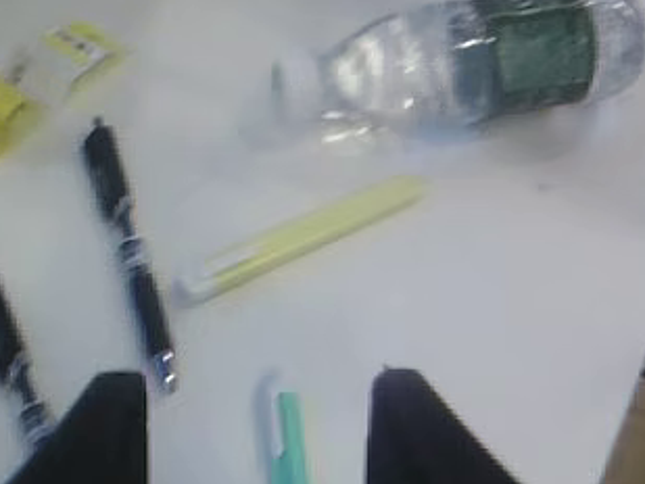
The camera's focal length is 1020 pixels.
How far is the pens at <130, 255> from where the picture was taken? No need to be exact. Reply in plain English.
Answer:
45 cm, roughly.
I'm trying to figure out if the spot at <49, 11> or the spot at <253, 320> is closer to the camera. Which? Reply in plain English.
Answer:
the spot at <253, 320>
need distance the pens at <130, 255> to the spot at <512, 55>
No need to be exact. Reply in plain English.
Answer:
roughly 20 cm
